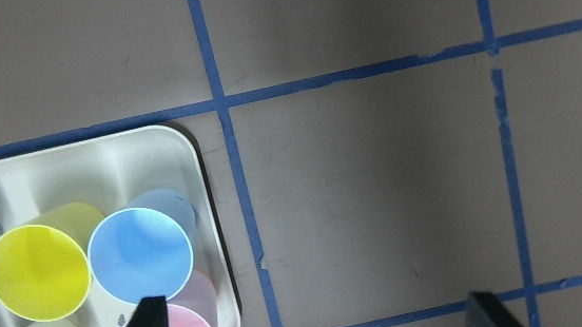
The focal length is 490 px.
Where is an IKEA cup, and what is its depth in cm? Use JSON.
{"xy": [37, 264], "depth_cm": 38.1}
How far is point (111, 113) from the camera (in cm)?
43.1
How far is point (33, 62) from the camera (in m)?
0.422
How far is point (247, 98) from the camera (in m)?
0.430
